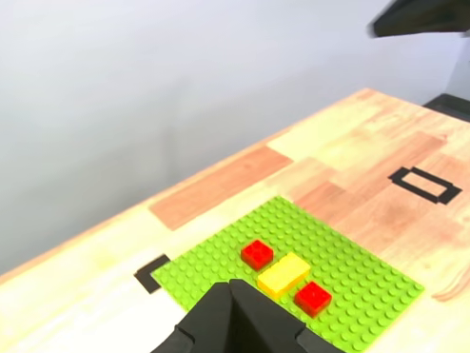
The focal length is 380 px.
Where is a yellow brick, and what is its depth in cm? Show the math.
Location: (289, 270)
Endpoints: (275, 264), (292, 286)
Span in pixels = sqrt((292 - 275)^2 + (286 - 264)^2) = 28 px
Physical span: about 3.7 cm
Depth = focal length * physical span / span in pixels = 380 * 3.7 / 28 = 50.2 cm
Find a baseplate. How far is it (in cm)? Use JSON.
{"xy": [372, 292], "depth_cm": 47.1}
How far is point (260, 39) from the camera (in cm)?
129.8
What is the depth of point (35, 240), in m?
1.157
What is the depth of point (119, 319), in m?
0.473
